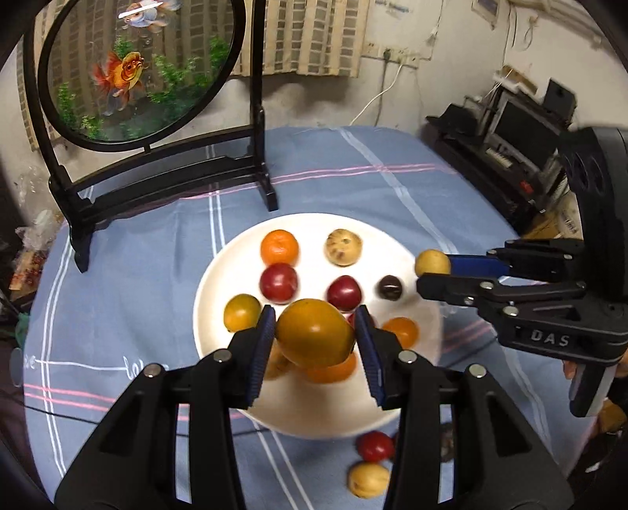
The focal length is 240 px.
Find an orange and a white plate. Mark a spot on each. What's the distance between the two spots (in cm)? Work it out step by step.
Orange: pixel (280, 246), depth ≈ 26.0 cm
White plate: pixel (293, 406), depth ≈ 18.2 cm
Offset across the image ≈ 14.4 cm
Depth offset = 26.0 - 18.2 = 7.8 cm
Distance = √(offset across the image² + depth offset²) = √(14.4² + 7.8²) = 16.4 cm
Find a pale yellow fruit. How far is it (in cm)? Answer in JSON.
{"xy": [432, 261], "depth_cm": 14.3}
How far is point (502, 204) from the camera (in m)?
0.783
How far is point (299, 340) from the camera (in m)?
0.107
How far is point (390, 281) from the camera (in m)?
0.258
